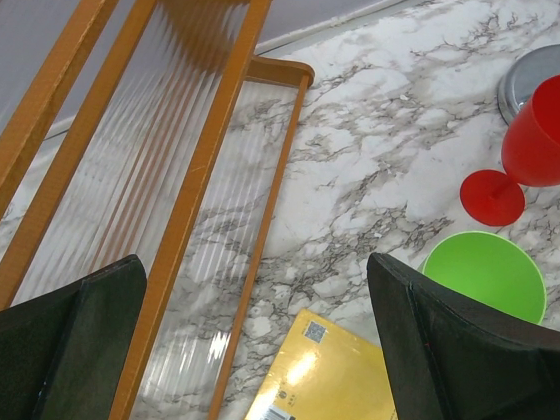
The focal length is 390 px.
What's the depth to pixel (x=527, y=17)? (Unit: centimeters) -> about 58.2 centimeters
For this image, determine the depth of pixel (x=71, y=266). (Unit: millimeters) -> about 474 millimeters
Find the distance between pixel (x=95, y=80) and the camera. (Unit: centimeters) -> about 38.0 centimeters
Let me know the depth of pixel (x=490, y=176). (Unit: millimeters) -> about 482 millimeters
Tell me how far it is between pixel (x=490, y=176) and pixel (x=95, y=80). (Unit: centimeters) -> about 45.9 centimeters
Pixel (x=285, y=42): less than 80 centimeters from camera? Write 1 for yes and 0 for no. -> 1
